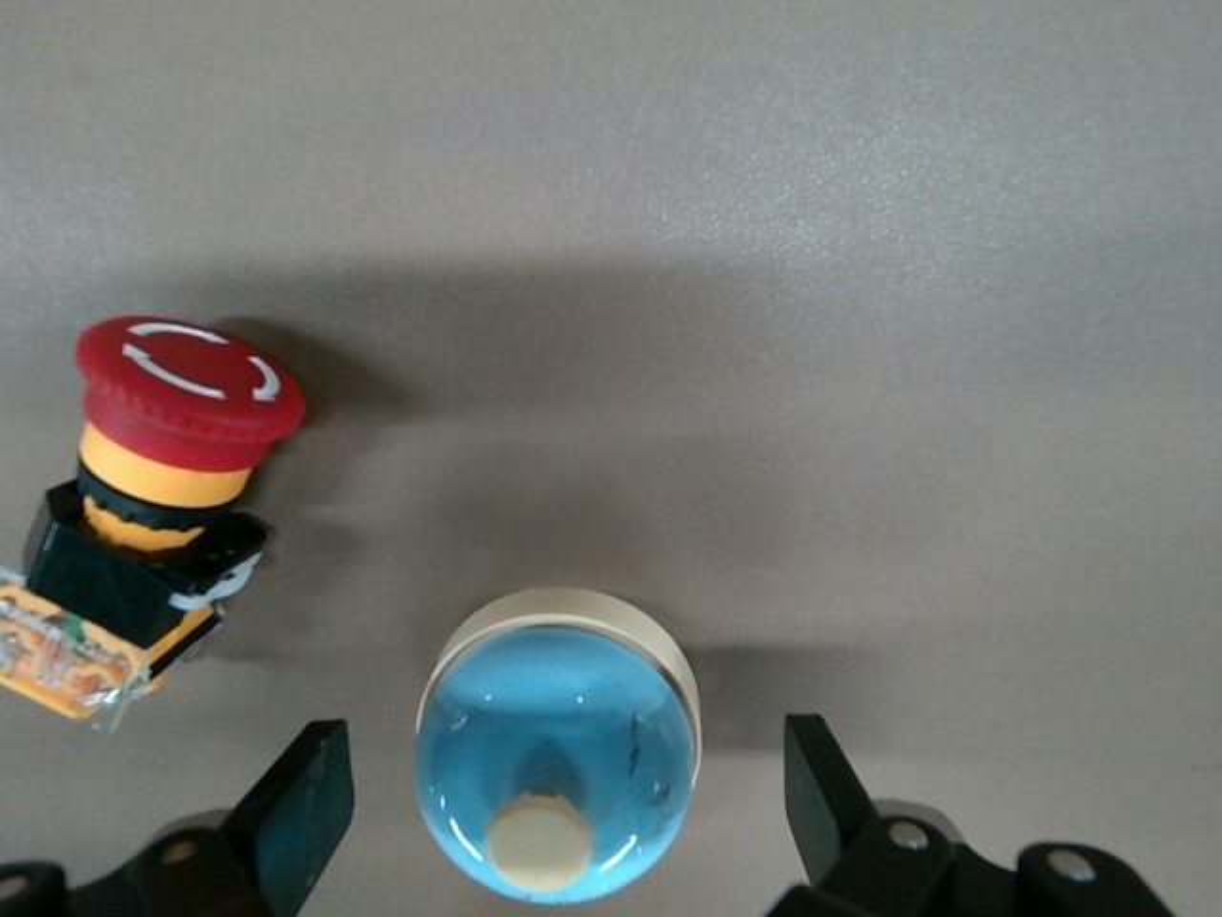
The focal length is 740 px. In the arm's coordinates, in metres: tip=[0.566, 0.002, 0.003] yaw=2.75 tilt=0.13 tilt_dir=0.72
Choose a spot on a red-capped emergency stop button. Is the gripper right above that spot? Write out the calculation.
Red-capped emergency stop button: pixel (153, 488)
Going straight down, the gripper lands at: (566, 730)
Offset right in the image ~ -0.071 m
Offset up in the image ~ 0.062 m
Image right, in the arm's axes = (cos(yaw), sin(yaw)) = (cos(2.75), sin(2.75)) = (-0.924, 0.382)
Image up, in the arm's axes = (-sin(yaw), cos(yaw)) = (-0.382, -0.924)
Move = offset right * image right + offset up * image up = -0.071 * (-0.924, 0.382) + 0.062 * (-0.382, -0.924) = (0.042, -0.084) m
Target = tip + move = (0.566, 0.002) + (0.042, -0.084) = (0.608, -0.082) m
Distance to move = sqrt(0.042**2 + (-0.084)**2) = 0.094 m
Lined up (within 0.02 m)? 0.094 >= 0.02, so no
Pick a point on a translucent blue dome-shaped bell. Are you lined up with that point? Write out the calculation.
Translucent blue dome-shaped bell: pixel (554, 759)
Going straight down, the gripper lands at: (566, 730)
Offset right in the image ~ 0.000 m
Offset up in the image ~ 0.010 m (measured parallel to the ground, though from here the point appears below the landing spot)
Image right, in the arm's axes = (cos(yaw), sin(yaw)) = (cos(2.75), sin(2.75)) = (-0.924, 0.382)
Image up, in the arm's axes = (-sin(yaw), cos(yaw)) = (-0.382, -0.924)
Move = offset right * image right + offset up * image up = 0.000 * (-0.924, 0.382) + 0.010 * (-0.382, -0.924) = (-0.004, -0.009) m
Target = tip + move = (0.566, 0.002) + (-0.004, -0.009) = (0.562, -0.007) m
Distance to move = sqrt((-0.004)**2 + (-0.009)**2) = 0.010 m
Lined up (within 0.02 m)? 0.010 < 0.02, so yes
